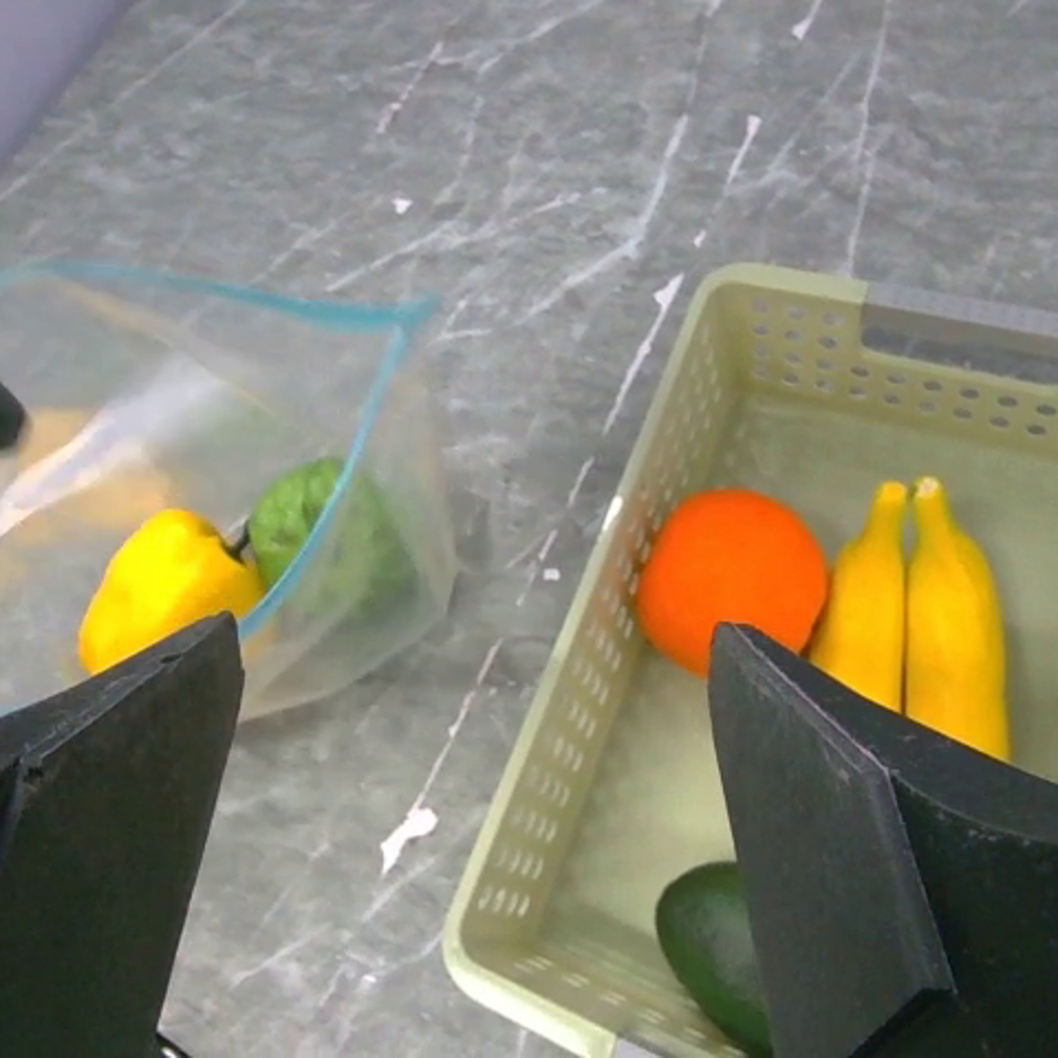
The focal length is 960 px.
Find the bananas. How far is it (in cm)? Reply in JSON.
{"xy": [926, 607], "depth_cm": 36.2}
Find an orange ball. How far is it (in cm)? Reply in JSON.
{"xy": [730, 565], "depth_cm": 35.6}
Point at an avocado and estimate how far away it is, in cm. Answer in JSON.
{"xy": [717, 940], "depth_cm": 32.3}
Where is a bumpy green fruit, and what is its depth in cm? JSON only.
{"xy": [289, 510], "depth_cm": 41.7}
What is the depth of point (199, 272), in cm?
58.9
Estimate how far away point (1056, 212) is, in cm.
46.1
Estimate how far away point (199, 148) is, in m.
0.64
